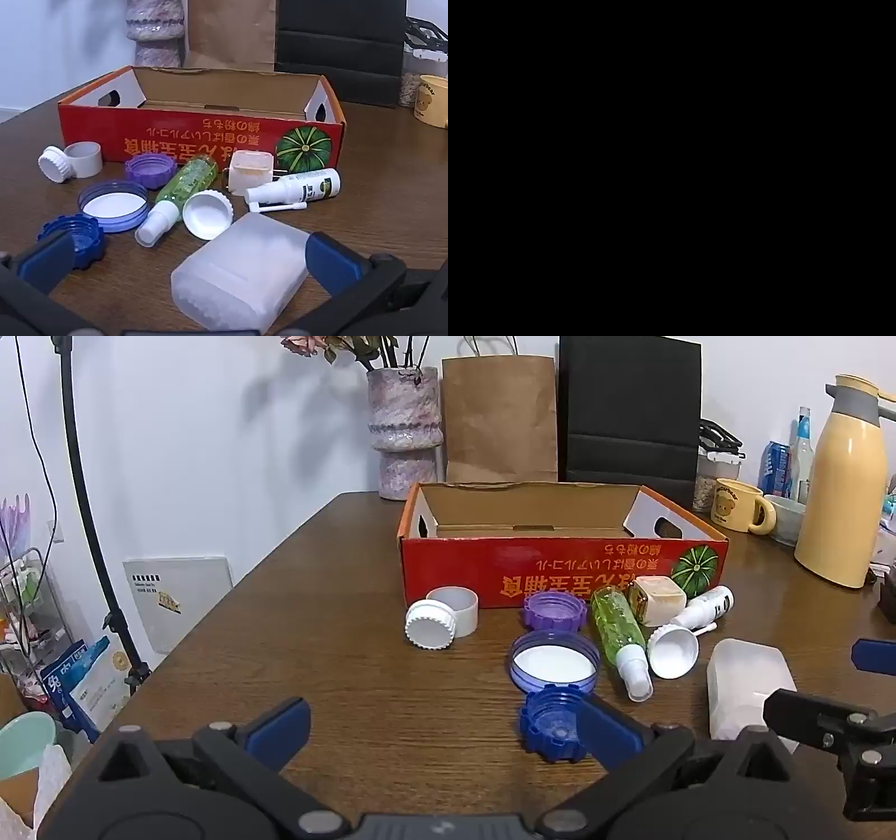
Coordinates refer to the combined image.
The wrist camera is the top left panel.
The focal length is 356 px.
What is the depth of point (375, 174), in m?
0.392
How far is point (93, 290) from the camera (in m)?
0.241
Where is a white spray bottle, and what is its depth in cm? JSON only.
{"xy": [294, 188], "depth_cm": 32.7}
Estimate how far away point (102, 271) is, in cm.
26.0
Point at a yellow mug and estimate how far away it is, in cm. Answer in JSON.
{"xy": [438, 102], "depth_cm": 52.4}
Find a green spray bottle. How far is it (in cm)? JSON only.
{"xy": [180, 193], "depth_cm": 31.2}
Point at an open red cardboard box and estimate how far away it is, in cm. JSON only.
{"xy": [199, 135], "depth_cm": 38.4}
